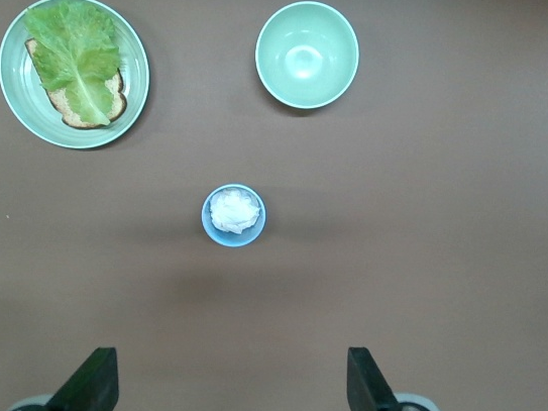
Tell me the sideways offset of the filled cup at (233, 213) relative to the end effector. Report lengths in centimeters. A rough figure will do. About 2 cm to the left, I think.
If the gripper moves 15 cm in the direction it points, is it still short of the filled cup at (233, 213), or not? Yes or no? yes
